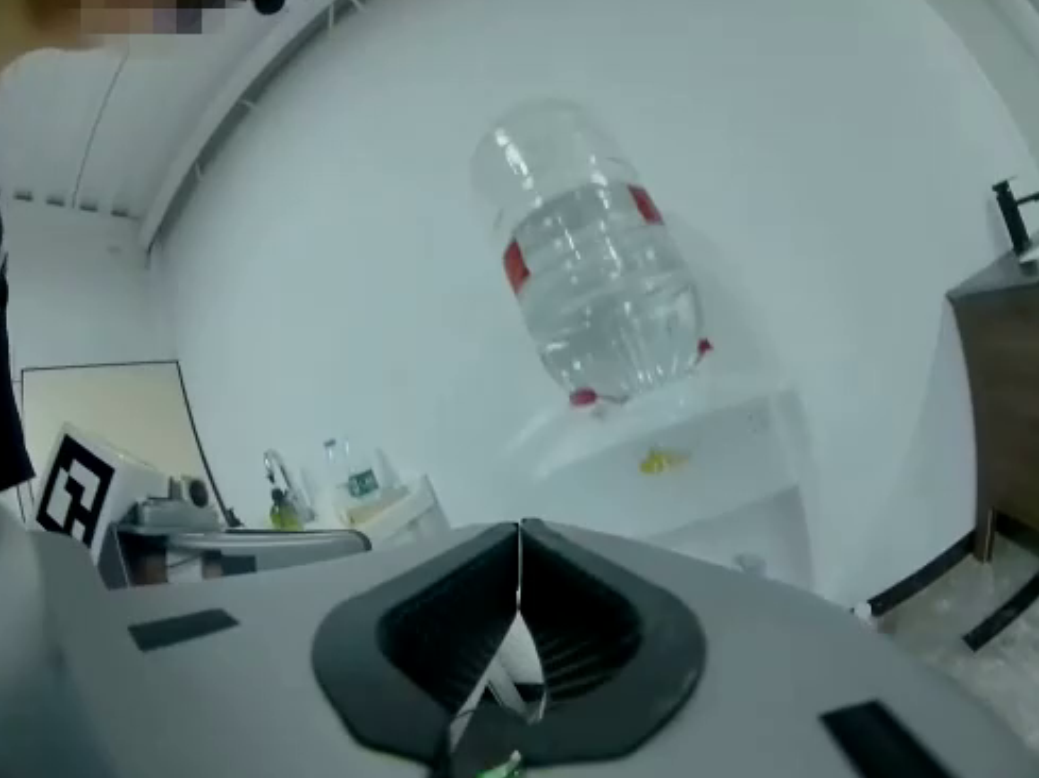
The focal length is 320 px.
- estimated width of the bottle: 220 millimeters
